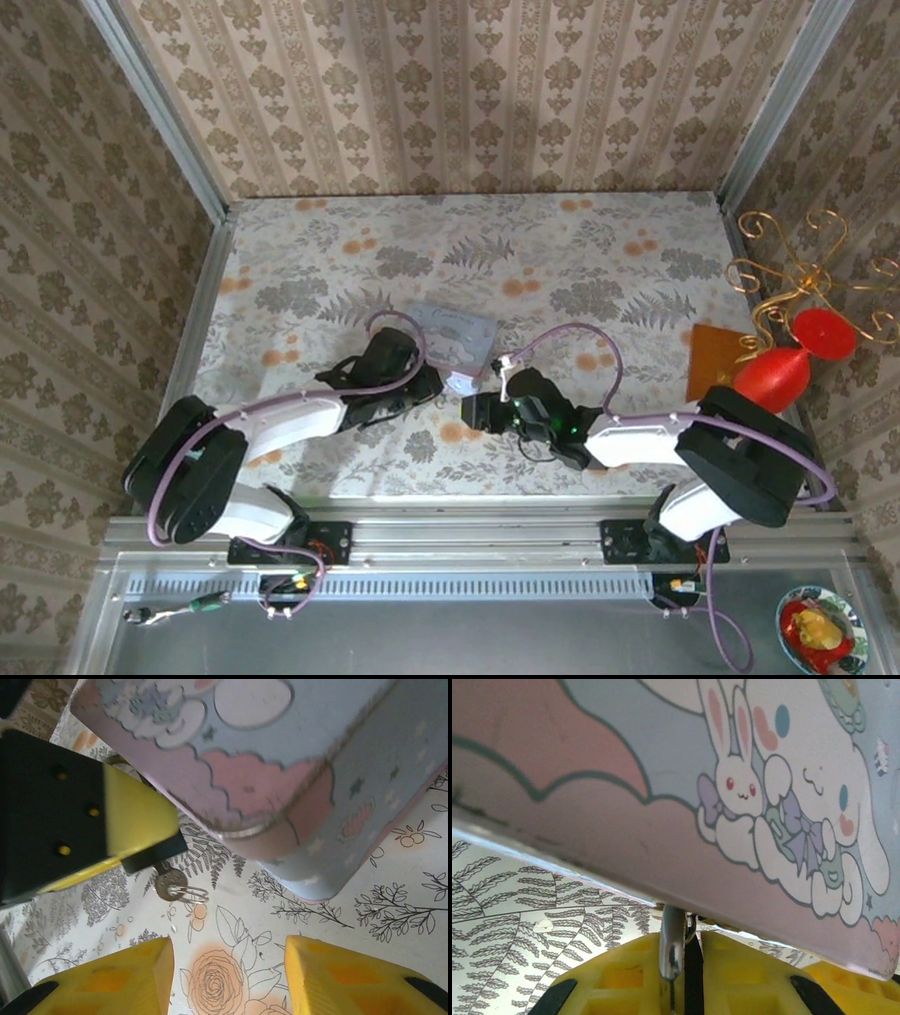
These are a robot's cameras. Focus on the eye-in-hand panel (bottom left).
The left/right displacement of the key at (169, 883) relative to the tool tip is 0.041m to the left.
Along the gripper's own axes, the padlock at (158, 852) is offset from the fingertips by 0.032m to the left, 0.016m up and 0.045m forward.
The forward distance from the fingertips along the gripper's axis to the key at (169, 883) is 0.098m.
